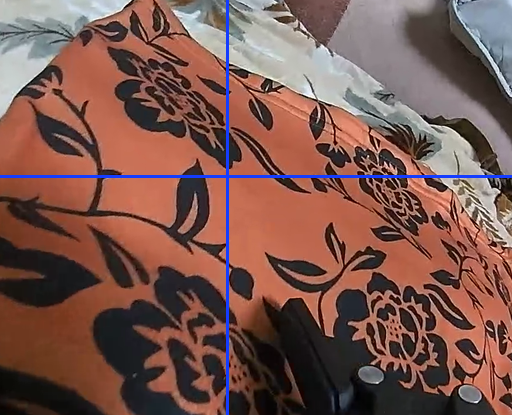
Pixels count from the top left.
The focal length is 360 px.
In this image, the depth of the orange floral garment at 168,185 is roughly 5.0 inches.
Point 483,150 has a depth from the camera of 20.5 inches.
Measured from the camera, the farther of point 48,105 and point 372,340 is point 372,340.
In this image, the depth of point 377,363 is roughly 5.5 inches.
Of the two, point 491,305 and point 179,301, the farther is point 491,305.
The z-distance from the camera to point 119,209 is 4.4 inches.
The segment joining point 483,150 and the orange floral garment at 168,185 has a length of 23.1 inches.
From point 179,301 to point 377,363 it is 3.6 inches.
